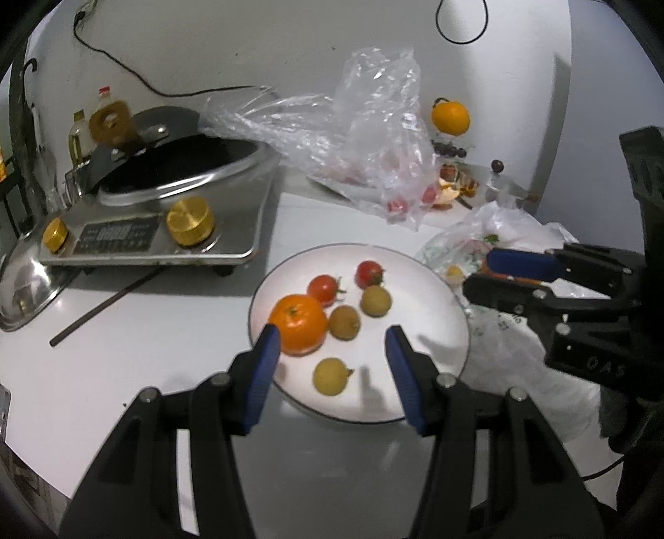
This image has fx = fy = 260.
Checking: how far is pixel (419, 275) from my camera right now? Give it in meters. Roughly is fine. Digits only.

0.24

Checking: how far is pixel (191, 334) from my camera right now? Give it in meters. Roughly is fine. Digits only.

0.20

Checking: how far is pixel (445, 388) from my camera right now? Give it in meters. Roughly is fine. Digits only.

0.07

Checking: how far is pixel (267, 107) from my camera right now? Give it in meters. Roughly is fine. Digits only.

0.38

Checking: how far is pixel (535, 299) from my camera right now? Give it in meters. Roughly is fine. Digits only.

0.09

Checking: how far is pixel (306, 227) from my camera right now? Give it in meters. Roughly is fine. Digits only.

0.34

